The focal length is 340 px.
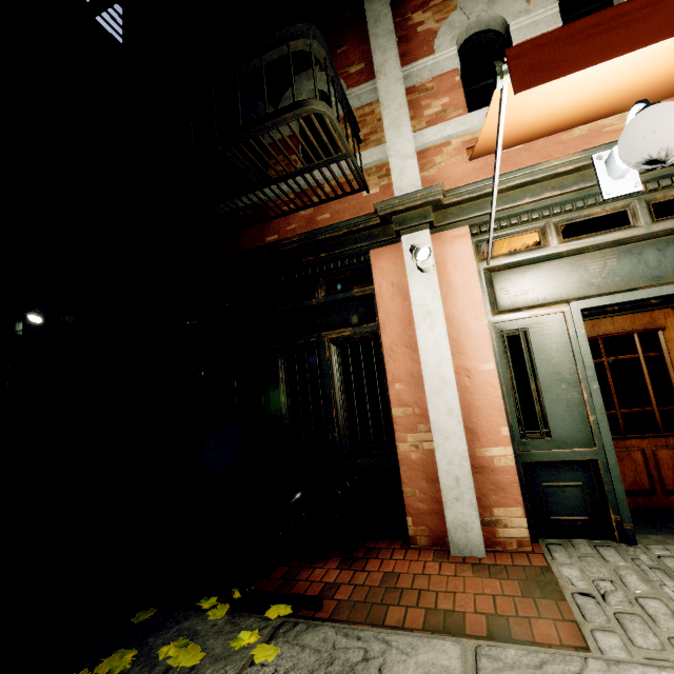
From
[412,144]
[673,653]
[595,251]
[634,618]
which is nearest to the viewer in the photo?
[673,653]

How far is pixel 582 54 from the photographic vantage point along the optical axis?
148 cm

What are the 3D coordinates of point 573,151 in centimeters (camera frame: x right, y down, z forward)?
(227, -178, 323)

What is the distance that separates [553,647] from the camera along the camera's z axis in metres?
1.90

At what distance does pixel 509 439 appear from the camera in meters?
3.12

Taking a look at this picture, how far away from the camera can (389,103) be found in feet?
12.4

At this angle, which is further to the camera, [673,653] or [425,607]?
[425,607]

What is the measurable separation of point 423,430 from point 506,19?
443 cm

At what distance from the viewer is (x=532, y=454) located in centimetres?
315

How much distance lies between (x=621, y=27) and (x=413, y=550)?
3.82 meters

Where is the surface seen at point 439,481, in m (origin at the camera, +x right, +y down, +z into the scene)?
(1.00, 1.41, 3.27)

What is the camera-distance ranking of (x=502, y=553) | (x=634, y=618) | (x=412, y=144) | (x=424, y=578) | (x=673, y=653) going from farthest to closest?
(x=412, y=144) → (x=502, y=553) → (x=424, y=578) → (x=634, y=618) → (x=673, y=653)

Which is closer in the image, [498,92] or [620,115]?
[498,92]

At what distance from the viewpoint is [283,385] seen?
166 inches

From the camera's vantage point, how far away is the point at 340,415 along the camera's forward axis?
388 cm

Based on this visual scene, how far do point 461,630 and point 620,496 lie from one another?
6.10ft

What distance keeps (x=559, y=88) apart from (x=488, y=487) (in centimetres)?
311

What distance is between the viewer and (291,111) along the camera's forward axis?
2701 mm

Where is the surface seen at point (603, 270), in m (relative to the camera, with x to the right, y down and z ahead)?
(2.53, -0.63, 3.20)

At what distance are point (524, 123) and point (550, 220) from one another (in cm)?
110

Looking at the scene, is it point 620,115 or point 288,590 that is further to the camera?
point 620,115

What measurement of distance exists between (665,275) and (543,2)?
120 inches

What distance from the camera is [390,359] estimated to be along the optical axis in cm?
359
